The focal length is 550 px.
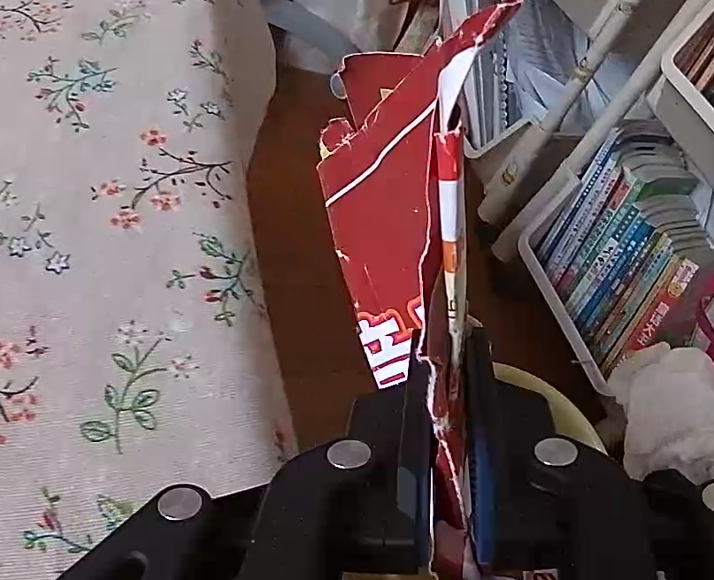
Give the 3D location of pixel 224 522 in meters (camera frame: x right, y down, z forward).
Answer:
(-0.020, 0.035, 0.075)

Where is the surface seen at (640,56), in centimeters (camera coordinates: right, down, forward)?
(36.3, -29.8, 59.0)

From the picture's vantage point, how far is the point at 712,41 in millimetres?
453

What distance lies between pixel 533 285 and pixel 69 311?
756 millimetres

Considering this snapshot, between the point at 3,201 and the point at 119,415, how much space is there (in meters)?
0.099

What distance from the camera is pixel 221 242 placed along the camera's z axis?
0.657 ft

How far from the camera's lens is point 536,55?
72.4 cm

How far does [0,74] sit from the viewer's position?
0.687ft

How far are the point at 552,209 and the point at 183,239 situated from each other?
22.83 inches

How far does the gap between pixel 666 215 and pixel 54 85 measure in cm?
68.8

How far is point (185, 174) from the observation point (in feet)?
0.694

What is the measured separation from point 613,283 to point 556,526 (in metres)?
0.672

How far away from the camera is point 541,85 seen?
2.288 feet

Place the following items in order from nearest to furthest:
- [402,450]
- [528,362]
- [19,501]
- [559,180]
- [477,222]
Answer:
[402,450], [19,501], [559,180], [528,362], [477,222]

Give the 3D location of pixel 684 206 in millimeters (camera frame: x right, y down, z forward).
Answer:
(461, -108, 666)

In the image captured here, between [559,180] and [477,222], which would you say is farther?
[477,222]

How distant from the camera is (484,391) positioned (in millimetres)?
92

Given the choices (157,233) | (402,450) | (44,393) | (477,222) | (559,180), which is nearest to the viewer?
(402,450)

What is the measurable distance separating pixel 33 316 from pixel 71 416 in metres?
0.038

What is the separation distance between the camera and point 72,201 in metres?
0.191

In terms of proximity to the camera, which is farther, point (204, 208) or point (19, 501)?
point (204, 208)

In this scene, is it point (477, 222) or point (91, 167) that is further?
point (477, 222)

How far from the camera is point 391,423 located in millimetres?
88
